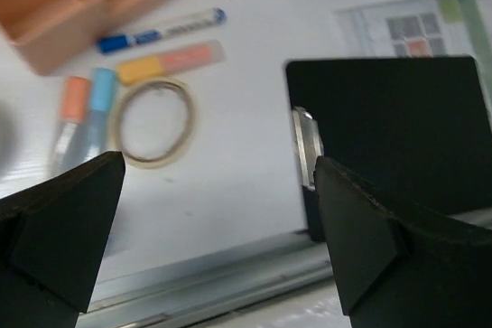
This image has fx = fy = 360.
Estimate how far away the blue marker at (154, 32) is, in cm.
40.2
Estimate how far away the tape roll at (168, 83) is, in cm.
37.2
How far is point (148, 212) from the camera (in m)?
0.359
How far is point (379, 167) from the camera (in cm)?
44.1
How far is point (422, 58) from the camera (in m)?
0.491
